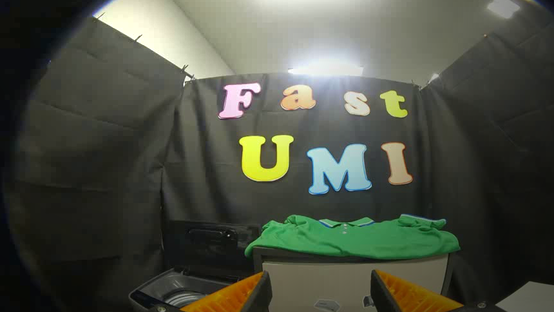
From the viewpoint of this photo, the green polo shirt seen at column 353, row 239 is 355 millimeters away.
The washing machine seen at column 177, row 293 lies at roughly 533 millimeters from the camera.
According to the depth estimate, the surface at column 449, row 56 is 1878 millimeters from the camera.
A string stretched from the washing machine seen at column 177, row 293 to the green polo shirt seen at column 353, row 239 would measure 662 millimeters.
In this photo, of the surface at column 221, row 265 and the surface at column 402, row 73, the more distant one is the surface at column 402, row 73.
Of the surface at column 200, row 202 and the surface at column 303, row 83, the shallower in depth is the surface at column 200, row 202.
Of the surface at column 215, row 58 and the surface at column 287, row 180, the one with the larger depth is the surface at column 215, row 58.
